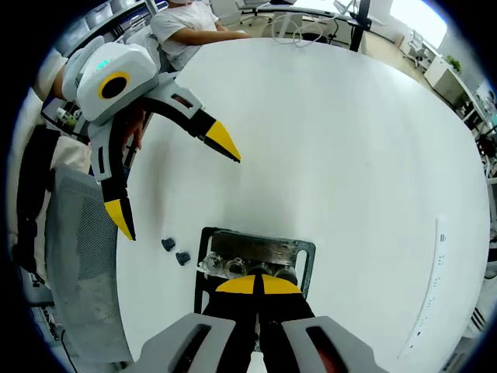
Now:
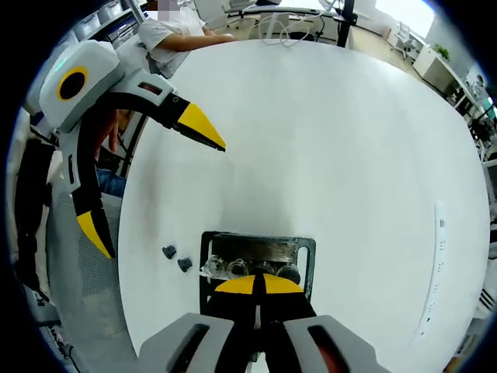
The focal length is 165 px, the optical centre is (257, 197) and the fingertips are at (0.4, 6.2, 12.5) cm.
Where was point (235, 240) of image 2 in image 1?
[235, 239]
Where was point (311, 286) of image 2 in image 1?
[307, 289]
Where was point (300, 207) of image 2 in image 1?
[302, 211]
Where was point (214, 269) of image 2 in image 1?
[212, 266]
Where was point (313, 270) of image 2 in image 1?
[310, 273]
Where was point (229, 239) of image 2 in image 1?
[229, 237]
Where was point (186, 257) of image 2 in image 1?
[185, 251]
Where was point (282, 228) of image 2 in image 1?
[282, 229]
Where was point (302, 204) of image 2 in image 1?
[304, 208]
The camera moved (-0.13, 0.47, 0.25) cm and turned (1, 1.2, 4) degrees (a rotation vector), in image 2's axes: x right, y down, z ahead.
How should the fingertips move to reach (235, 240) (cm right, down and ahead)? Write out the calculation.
Same point in image 1: (235, 239)
Lens distortion: small
Corrected for the turn = (235, 239) rotated by (-1, -1.2, -4) degrees = (234, 244)
Disparity in y = 244 - 240 = 4 px, too small to triangulate
Depth by eye ~ 15.1 cm
Right of the camera ~ -2.0 cm
Down from the camera ~ 4.1 cm
Offset = (right, down, depth) - fingertips = (-2.0, 4.1, 15.1) - (0.4, 6.2, 12.5) = (-2.4, -2.1, 2.6) cm
Would closing now pinch that exact spot? no
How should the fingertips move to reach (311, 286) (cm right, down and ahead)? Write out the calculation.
Same point in image 1: (307, 289)
Lens distortion: too large to triangulate
Depth by eye ~ 15.8 cm
Right of the camera ~ 6.1 cm
Down from the camera ~ 9.9 cm
Offset = (right, down, depth) - fingertips = (6.1, 9.9, 15.8) - (0.4, 6.2, 12.5) = (5.7, 3.7, 3.3) cm
Would closing now pinch that exact spot? no
